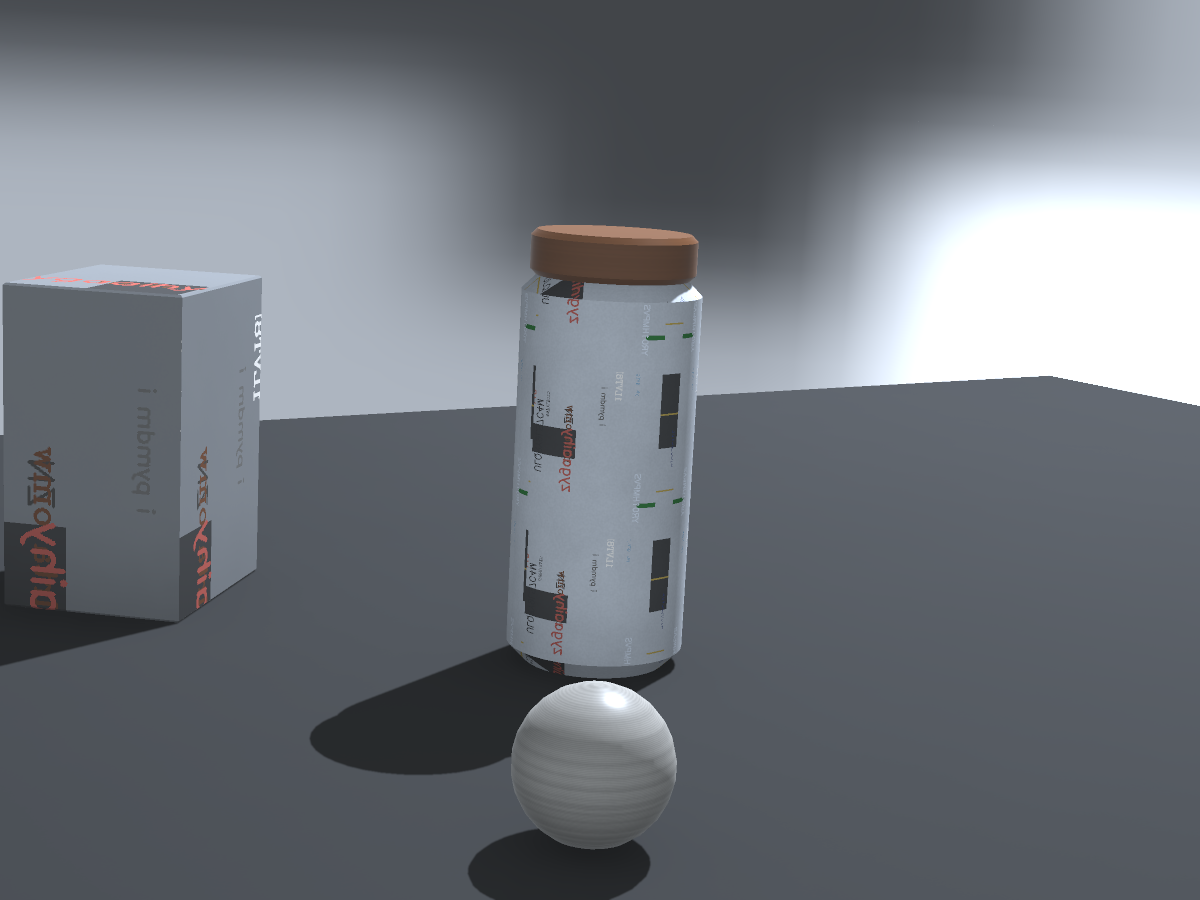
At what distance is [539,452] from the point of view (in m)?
0.627

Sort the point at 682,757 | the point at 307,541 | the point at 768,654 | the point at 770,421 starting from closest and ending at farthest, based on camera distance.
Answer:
the point at 682,757 < the point at 768,654 < the point at 307,541 < the point at 770,421

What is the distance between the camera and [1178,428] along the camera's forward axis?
3.992 feet

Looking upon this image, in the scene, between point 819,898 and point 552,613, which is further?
point 552,613

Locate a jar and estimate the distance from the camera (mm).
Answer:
(603, 449), 618 mm

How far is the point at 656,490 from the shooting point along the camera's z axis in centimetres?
62.6

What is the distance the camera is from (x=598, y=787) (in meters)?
0.473

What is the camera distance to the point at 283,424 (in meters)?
1.069

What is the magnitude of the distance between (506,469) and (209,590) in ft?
0.957

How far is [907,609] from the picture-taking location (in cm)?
74.6

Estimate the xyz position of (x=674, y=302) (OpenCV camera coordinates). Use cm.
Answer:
(2.4, -4.7, 61.7)

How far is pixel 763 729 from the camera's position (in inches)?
23.45

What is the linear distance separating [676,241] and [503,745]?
0.560 ft

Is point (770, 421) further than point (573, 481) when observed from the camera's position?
Yes

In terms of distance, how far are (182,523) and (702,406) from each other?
57.6cm

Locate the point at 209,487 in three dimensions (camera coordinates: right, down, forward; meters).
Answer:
(-0.142, 0.014, 0.695)

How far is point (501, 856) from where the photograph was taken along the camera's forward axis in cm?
48.7

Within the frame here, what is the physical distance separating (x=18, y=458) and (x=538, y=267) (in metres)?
0.202
